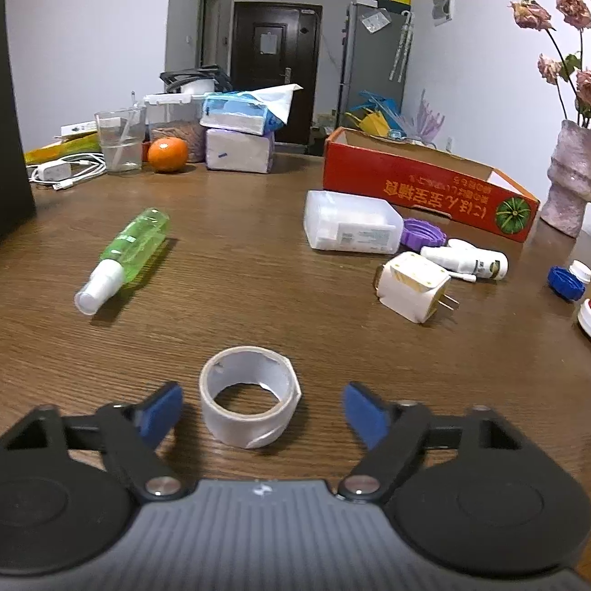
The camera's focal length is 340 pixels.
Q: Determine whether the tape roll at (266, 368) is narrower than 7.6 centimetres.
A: yep
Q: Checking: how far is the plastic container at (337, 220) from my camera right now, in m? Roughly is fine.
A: 0.28 metres
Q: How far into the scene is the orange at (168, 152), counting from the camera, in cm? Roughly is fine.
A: 46 centimetres
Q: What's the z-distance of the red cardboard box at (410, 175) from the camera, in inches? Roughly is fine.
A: 16 inches
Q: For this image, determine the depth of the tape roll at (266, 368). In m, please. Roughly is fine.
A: 0.17 metres
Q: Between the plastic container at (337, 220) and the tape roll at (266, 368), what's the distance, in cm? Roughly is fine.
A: 16 centimetres
